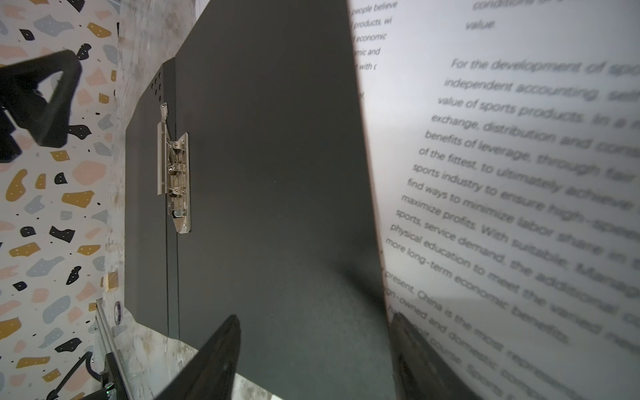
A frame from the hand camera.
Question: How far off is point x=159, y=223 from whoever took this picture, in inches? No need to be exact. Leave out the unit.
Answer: 11

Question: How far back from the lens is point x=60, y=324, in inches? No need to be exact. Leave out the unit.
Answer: 21

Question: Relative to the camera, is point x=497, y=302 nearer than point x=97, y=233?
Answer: Yes.

